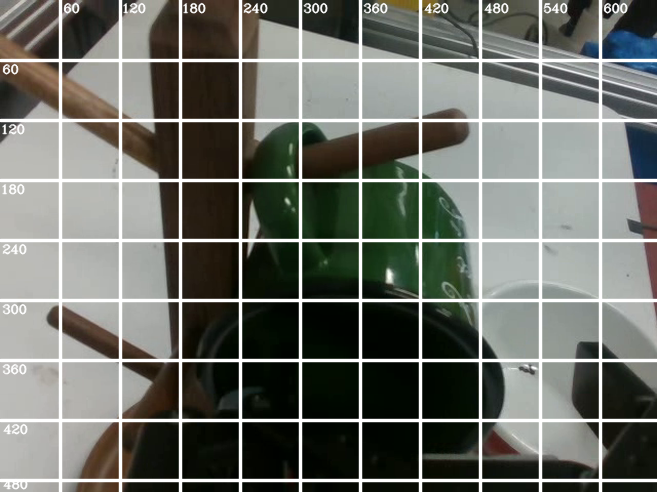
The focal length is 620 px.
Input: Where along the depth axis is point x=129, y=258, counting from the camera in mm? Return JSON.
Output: {"answer_mm": 499}
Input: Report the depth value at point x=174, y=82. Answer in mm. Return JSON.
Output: {"answer_mm": 145}
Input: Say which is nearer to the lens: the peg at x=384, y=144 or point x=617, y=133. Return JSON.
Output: {"answer": "peg at x=384, y=144"}
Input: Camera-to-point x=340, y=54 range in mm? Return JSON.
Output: {"answer_mm": 753}
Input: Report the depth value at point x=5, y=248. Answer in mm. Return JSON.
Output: {"answer_mm": 488}
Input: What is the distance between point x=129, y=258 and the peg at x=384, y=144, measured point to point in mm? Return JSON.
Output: {"answer_mm": 384}
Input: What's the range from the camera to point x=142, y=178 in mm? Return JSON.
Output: {"answer_mm": 561}
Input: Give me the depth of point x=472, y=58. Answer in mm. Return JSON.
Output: {"answer_mm": 915}
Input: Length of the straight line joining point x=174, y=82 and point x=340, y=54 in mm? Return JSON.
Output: {"answer_mm": 640}
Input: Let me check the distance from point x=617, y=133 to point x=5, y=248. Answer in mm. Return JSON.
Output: {"answer_mm": 645}
